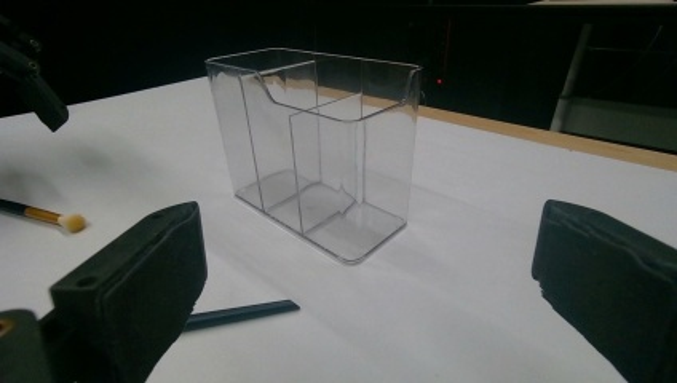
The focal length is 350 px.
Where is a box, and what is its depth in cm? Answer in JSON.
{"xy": [288, 142], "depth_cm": 19.2}
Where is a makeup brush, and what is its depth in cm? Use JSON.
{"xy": [71, 221], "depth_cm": 23.4}
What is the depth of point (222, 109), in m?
0.231
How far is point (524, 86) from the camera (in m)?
1.496
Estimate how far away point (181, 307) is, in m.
0.074
